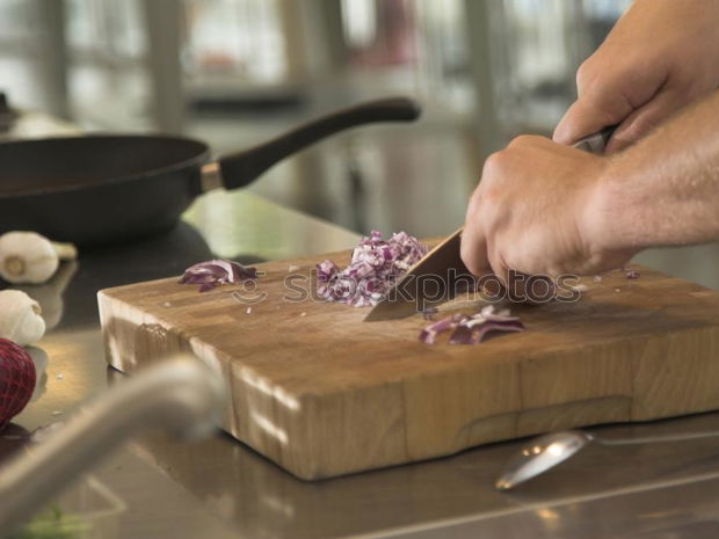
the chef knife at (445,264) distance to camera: 1.46 metres
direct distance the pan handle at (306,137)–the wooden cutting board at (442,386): 0.70 metres
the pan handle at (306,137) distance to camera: 1.94 metres
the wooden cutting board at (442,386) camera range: 1.28 metres
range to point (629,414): 1.34 metres
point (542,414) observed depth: 1.31 metres
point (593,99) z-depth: 1.49 metres
